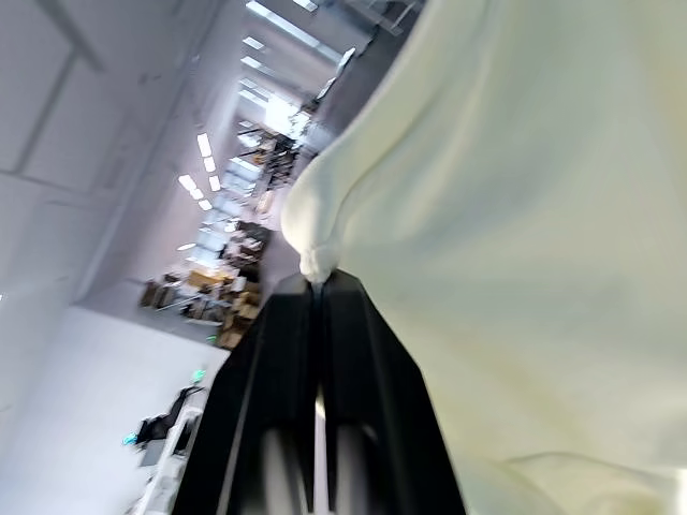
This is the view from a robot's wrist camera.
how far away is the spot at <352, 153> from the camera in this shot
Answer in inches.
Its depth is about 4 in.
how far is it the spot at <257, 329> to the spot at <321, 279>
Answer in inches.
Roughly 1 in in a straight line.
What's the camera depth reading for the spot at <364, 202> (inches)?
Maybe 4 in.
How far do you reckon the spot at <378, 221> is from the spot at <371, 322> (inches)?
Just about 2 in.
